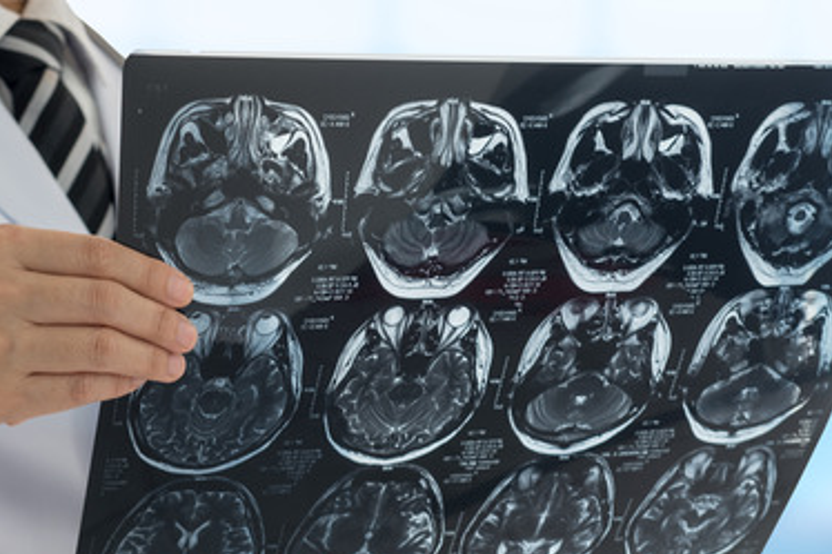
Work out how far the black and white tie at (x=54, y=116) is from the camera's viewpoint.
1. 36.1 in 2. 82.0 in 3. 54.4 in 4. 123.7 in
3
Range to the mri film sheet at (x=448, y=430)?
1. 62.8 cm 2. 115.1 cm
2
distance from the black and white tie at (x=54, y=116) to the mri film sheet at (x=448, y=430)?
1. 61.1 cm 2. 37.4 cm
2
